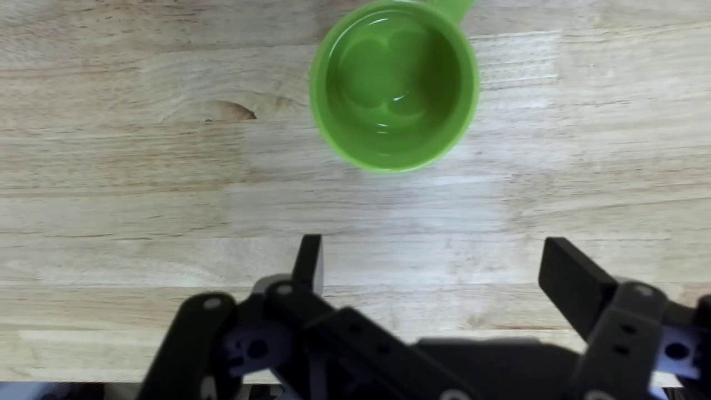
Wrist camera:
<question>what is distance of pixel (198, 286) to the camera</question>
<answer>About 38.2 cm.</answer>
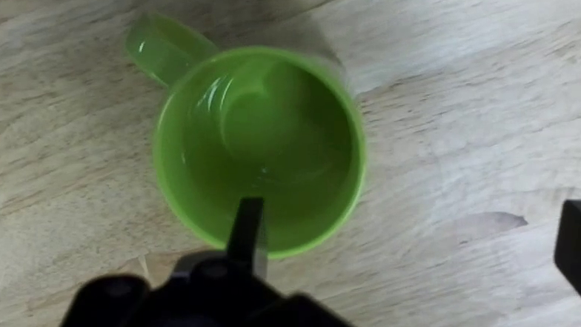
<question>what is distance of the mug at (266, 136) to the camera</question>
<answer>About 30.2 cm.</answer>
